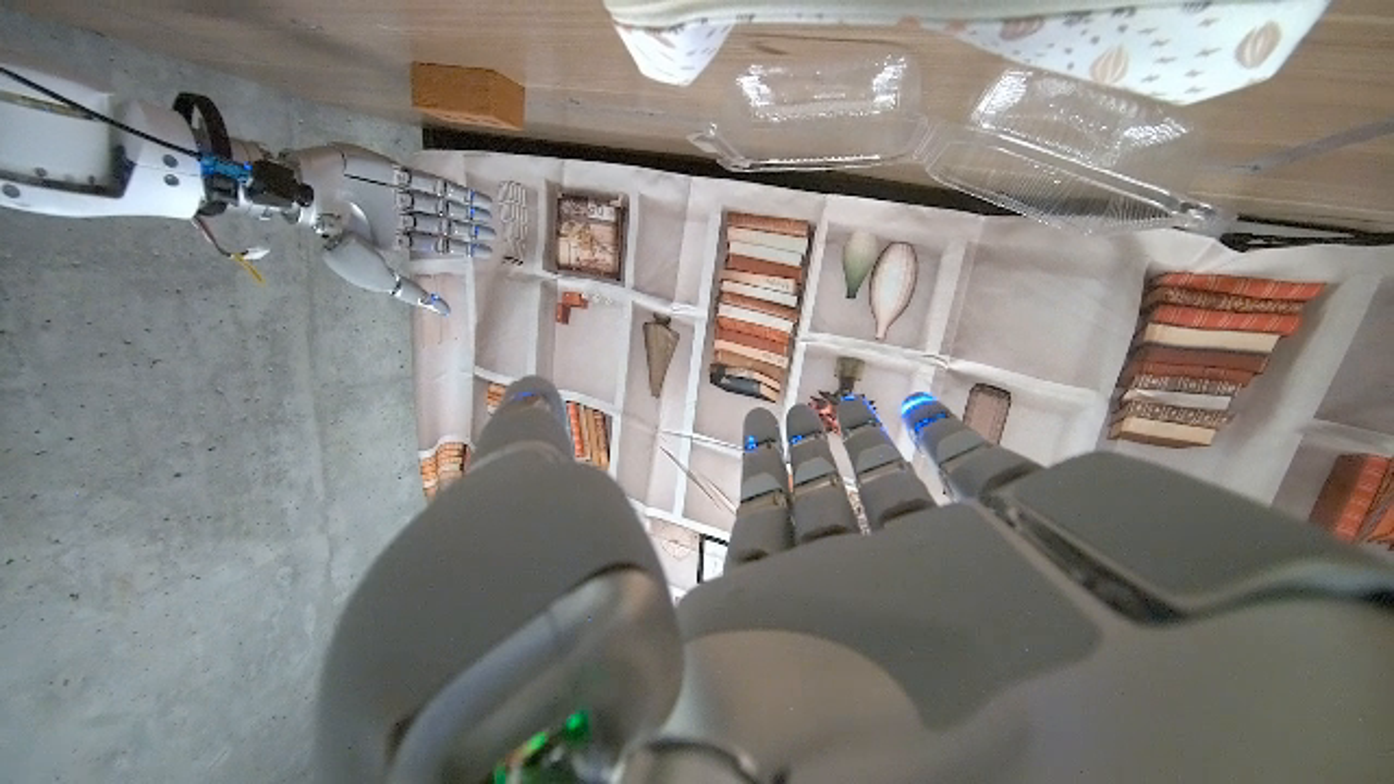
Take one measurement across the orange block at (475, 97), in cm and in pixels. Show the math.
Real size ≈ 11.5 cm
Edge pixels: (410, 90), (526, 103)
Size in pixels = √((526 - 410)² + (103 - 90)²) = 117 px
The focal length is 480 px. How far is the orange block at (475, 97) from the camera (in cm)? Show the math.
Distance = focal length · real size / size in pixels = 480 · 11.5 / 117 = 47.2 cm
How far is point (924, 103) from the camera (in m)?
0.35
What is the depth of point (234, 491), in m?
0.90
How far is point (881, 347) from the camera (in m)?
0.70
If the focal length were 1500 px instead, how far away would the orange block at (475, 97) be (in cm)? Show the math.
Distance = focal length · real size / size in pixels = 1500 · 11.5 / 117 = 147.4 cm
